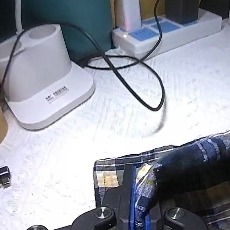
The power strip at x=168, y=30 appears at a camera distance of 29 centimetres.
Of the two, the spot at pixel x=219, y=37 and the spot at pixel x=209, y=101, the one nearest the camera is the spot at pixel x=209, y=101.
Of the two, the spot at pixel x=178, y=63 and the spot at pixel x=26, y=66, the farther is the spot at pixel x=178, y=63.
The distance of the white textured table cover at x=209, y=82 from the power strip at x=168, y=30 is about 10 centimetres.
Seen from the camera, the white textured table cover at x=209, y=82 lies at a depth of 24 centimetres.
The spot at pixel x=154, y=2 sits 30 centimetres from the camera.
